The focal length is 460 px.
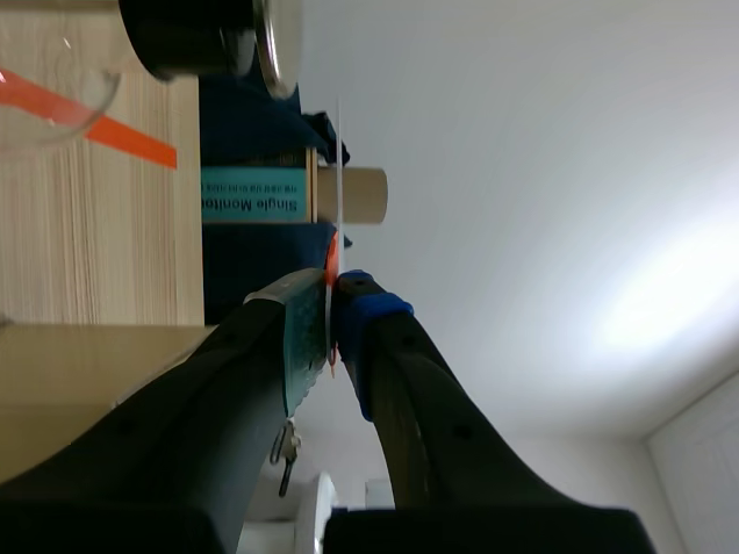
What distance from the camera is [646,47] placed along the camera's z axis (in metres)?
0.869

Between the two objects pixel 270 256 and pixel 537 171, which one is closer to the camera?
pixel 270 256

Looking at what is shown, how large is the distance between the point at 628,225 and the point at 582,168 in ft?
0.829

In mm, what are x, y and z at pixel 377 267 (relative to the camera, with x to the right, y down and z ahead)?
(23, -28, 1383)

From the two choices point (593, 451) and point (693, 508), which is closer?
point (693, 508)

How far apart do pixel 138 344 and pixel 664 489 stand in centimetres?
275.4

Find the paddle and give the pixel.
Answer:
(339, 138)

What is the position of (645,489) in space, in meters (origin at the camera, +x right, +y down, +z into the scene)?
(1.390, 1.073, 2.246)

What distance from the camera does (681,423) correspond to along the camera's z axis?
206.6cm

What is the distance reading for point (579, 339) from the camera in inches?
64.24

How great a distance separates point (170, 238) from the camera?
1.340 feet

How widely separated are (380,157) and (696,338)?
1351mm

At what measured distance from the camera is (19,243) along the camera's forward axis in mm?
232

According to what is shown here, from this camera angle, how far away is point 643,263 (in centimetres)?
130.3

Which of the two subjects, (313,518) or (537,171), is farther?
(313,518)

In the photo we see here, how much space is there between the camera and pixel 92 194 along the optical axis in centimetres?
29.3

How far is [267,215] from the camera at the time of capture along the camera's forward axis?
56.5 centimetres

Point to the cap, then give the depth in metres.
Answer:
(277,38), 0.119 metres

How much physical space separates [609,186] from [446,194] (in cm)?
40.0
